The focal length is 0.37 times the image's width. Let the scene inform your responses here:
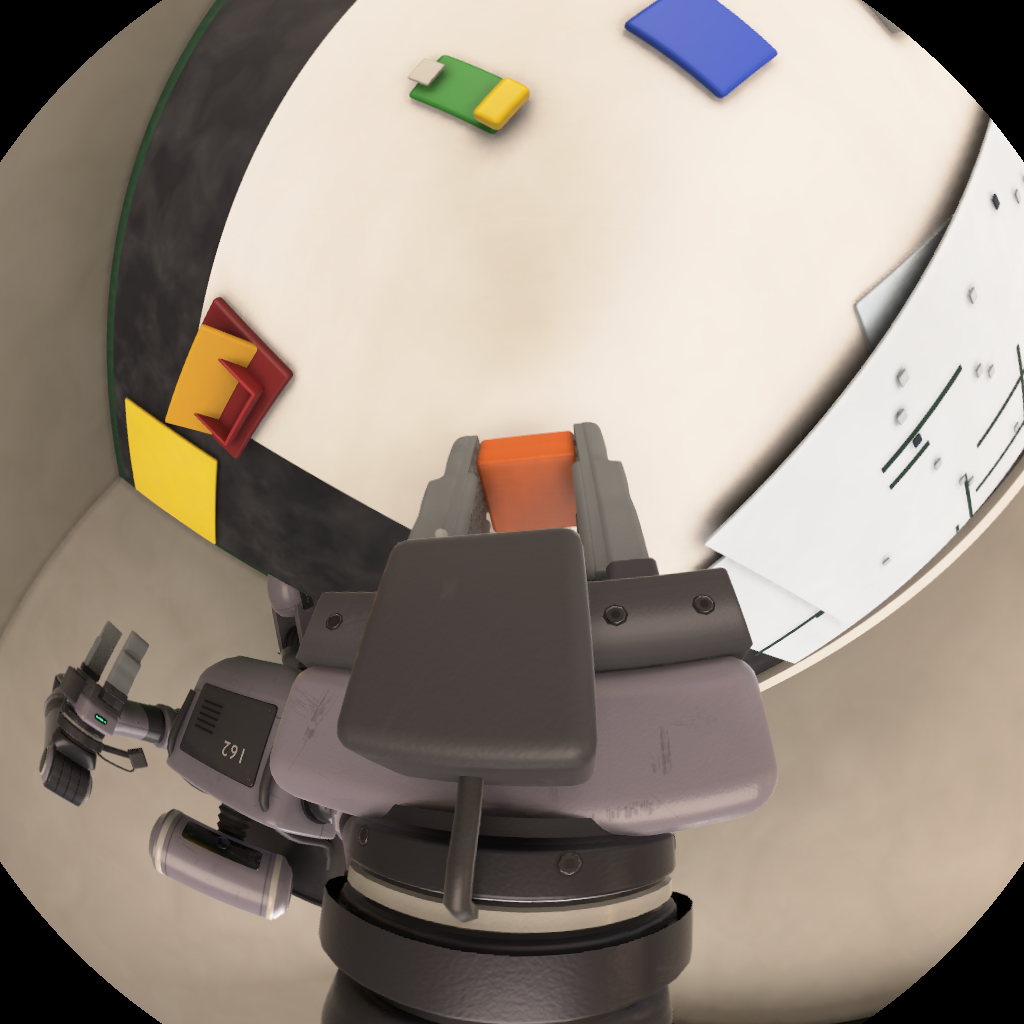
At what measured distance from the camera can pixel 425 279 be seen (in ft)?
0.527

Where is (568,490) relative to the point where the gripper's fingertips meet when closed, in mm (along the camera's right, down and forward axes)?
(15, 15, -12)

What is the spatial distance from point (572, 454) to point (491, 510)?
0.041 m

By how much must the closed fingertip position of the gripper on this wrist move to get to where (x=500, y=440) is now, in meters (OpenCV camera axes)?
(-0.012, -0.005, -0.008)

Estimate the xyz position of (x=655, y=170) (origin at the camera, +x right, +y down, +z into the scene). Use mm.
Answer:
(67, -161, 114)

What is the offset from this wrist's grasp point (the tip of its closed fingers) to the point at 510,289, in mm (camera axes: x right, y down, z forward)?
(-8, -87, 7)

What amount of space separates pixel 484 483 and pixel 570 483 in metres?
0.033

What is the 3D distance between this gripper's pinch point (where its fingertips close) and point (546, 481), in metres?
0.019

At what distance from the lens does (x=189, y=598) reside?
1.305 metres

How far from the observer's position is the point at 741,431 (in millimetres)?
203

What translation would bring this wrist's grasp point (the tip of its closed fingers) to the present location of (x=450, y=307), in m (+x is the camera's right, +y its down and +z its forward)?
(-0.039, -0.082, 0.014)

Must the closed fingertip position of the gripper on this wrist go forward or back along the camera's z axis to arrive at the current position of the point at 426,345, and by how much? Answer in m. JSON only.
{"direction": "forward", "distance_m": 0.029}

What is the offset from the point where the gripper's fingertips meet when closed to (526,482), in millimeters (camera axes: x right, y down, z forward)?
(-2, 12, -13)

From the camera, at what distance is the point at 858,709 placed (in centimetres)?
64.7

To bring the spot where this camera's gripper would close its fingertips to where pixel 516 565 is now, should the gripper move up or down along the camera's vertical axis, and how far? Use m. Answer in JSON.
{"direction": "down", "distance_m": 0.031}

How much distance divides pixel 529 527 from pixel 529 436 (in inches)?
1.52

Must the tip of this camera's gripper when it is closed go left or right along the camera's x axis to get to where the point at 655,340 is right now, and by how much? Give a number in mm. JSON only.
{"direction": "right", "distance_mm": 69}

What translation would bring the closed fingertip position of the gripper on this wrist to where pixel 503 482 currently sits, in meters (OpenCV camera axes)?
(-0.011, 0.012, -0.013)

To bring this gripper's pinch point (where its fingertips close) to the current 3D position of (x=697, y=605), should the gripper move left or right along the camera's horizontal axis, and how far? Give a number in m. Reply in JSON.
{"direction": "right", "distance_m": 0.028}

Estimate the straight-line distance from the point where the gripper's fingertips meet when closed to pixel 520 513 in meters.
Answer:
0.024
